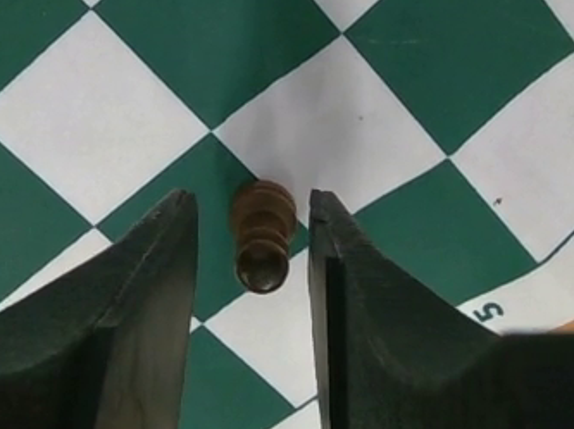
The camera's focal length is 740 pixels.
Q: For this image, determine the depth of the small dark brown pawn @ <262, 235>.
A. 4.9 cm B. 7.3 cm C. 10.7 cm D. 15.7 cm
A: D. 15.7 cm
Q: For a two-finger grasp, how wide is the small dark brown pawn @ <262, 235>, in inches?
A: 0.5 in
